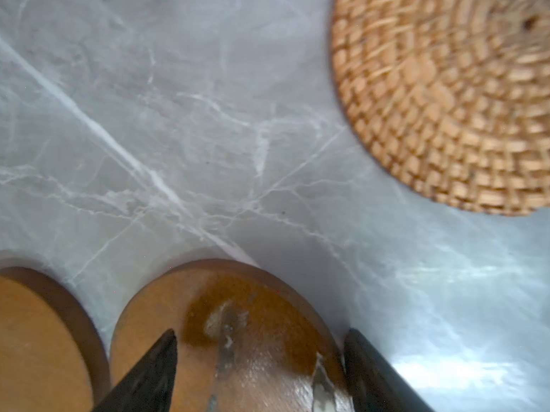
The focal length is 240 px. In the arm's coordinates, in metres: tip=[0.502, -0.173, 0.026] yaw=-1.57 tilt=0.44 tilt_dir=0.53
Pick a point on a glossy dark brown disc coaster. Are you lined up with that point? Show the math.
Glossy dark brown disc coaster: at (245, 353)
Where the gripper would land: (258, 346)
Offset right in the picture: about -0.004 m
Offset up in the picture: about 0.000 m
Picture right, in the arm's axes = (cos(yaw), sin(yaw)) = (cos(-1.57), sin(-1.57)) = (0.001, -1.000)
Picture up, in the arm's axes = (-sin(yaw), cos(yaw)) = (1.000, 0.001)
Move = offset right * picture right + offset up * picture up = -0.004 * (0.001, -1.000) + 0.000 * (1.000, 0.001) = (0.000, 0.004) m
Goal = tip + move = (0.502, -0.173) + (0.000, 0.004) = (0.502, -0.169) m
Distance to move = sqrt(0.000^2 + 0.004^2) = 0.004 m
Lined up (within 0.02 m)? 0.004 < 0.02, so yes
